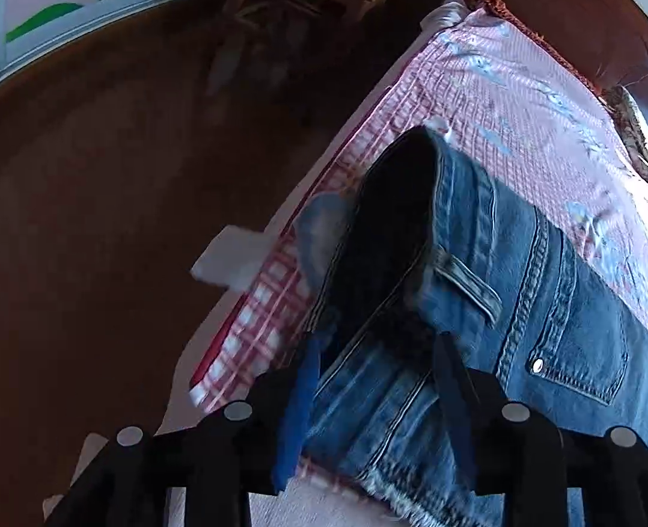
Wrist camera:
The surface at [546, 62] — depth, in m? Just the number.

0.978

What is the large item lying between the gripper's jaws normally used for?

It is normally worn as clothing on the lower body.

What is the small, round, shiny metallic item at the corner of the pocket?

A metal rivet

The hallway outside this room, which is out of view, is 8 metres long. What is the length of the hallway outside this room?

8 metres

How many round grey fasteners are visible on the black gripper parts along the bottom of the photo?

There are four round grey fasteners.

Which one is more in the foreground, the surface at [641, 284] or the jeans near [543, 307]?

jeans near [543, 307]

